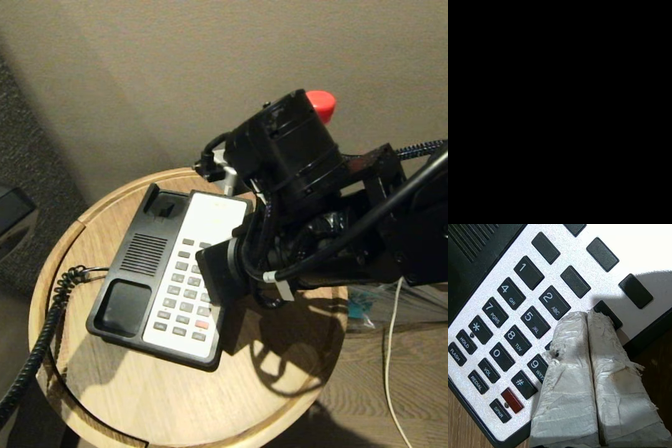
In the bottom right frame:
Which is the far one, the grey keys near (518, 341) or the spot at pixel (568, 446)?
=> grey keys near (518, 341)
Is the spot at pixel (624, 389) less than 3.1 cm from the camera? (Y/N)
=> N
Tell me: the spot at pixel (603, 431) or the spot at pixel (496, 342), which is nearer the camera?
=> spot at pixel (603, 431)
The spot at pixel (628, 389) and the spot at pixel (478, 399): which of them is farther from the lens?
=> spot at pixel (478, 399)
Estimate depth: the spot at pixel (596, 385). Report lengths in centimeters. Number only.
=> 8.0
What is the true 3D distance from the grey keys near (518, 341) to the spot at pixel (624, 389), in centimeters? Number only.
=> 7.7
